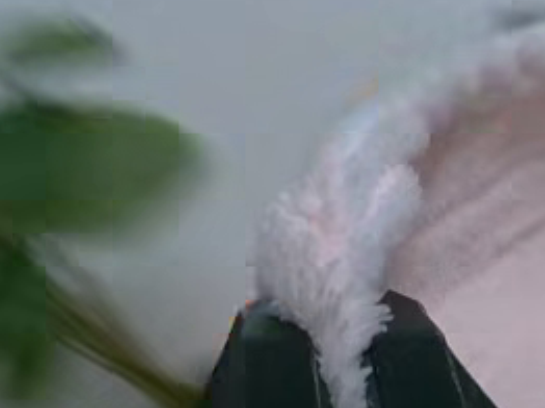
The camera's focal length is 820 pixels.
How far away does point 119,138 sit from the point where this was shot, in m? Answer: 0.356
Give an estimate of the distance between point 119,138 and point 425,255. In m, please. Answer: 0.269
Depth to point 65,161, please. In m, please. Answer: 0.343
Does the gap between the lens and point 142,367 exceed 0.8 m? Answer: No.
